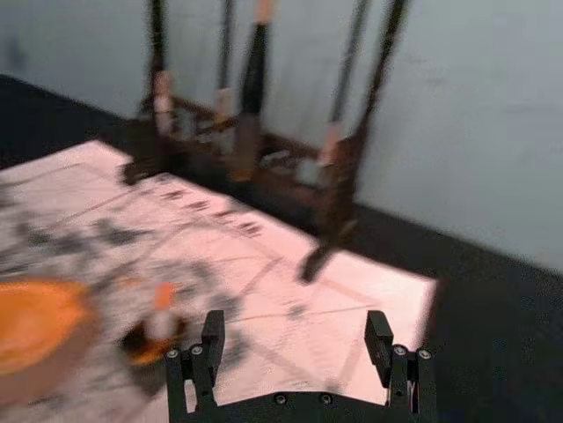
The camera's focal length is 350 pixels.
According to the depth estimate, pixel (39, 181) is 15.6 in from the camera.
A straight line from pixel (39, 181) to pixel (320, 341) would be 14.2 in long.
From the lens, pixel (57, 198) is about 14.7 in away.
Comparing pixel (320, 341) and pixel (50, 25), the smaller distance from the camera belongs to pixel (320, 341).
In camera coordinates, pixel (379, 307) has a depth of 11.8 in.
